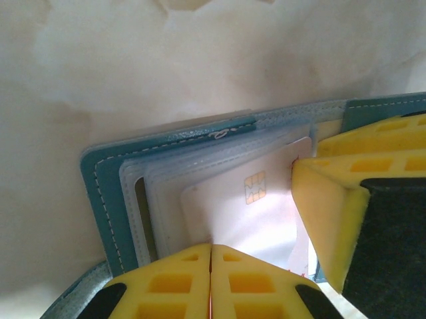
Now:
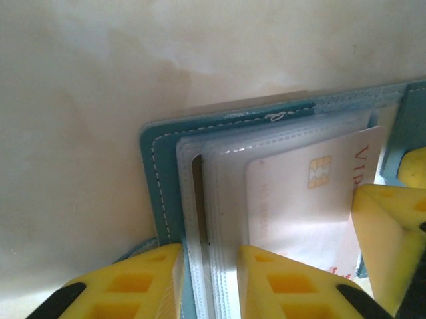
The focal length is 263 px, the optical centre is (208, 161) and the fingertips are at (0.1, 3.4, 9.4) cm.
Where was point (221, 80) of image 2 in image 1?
[127, 115]
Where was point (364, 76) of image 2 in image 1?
[282, 97]
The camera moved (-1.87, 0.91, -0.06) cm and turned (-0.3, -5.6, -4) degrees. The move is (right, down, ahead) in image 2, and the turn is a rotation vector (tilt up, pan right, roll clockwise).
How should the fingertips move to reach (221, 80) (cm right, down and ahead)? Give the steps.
Same point in image 1: (127, 115)
Lens distortion: small
With the camera's turn undone = (127, 115) rotated by (0.3, 5.6, 4) degrees = (158, 110)
Disparity in x = 158 − 221 = -63 px
Pixels from centre = 158 − 208 = -50 px
Depth = (focal length × move right − pixels from centre × move ahead) ÷ disparity = (263 × (-1.87) − (-50) × (-0.06)) ÷ (-63) = (-491.81 − 3) ÷ (-63) = -494.81 ÷ (-63) = 7.9 cm
Right of the camera = (x − centre x) × depth ÷ focal length = (221 − 208) × 7.9 ÷ 263 = 0.4 cm
Down from the camera = (y − centre y) × depth ÷ focal length = (80 − 161) × 7.9 ÷ 263 = -2.4 cm
From the fingertips = (right, down, depth) − fingertips = (0.4, -2.4, 7.9) − (0.1, 3.4, 9.4) = (0.3, -5.8, -1.5) cm
Between the fingers? no
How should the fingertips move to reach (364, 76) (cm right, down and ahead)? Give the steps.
Same point in image 1: (282, 97)
Lens distortion: small
With the camera's turn undone = (282, 97) rotated by (0.3, 5.6, 4) degrees = (315, 100)
Disparity in x = 315 − 364 = -49 px
Pixels from centre = 315 − 208 = 107 px
Depth = (focal length × move right − pixels from centre × move ahead) ÷ disparity = (263 × (-1.87) − 107 × (-0.06)) ÷ (-49) = (-491.81 − (-6.42)) ÷ (-49) = -485.39 ÷ (-49) = 9.9 cm
Right of the camera = (x − centre x) × depth ÷ focal length = (364 − 208) × 9.9 ÷ 263 = 5.9 cm
Down from the camera = (y − centre y) × depth ÷ focal length = (76 − 161) × 9.9 ÷ 263 = -3.2 cm
From the fingertips = (right, down, depth) − fingertips = (5.9, -3.2, 9.9) − (0.1, 3.4, 9.4) = (5.8, -6.6, 0.5) cm
Between the fingers? no
